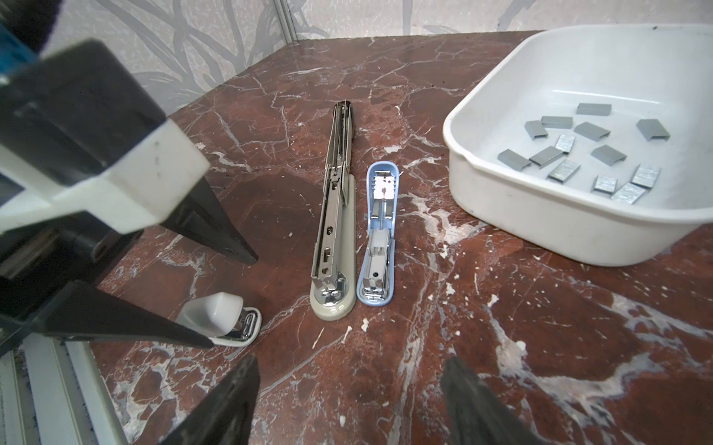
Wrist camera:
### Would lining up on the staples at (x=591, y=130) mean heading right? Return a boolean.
true

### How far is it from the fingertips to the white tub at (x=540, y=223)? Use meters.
0.158 m

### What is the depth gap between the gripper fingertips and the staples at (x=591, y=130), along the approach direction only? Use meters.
0.193 m

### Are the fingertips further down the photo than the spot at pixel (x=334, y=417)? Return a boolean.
false

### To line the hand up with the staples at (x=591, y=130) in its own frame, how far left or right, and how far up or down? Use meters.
right 0.242 m, up 0.054 m

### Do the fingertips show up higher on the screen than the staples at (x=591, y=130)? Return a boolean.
false

